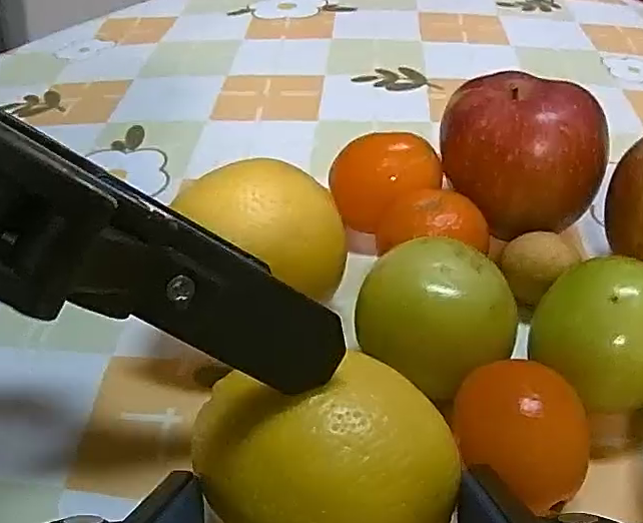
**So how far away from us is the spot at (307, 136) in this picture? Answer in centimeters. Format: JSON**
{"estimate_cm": 36}

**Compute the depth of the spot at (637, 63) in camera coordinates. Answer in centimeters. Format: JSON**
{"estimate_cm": 42}

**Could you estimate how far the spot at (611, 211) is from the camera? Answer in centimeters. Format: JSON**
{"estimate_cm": 24}

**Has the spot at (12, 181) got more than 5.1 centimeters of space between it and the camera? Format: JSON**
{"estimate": true}

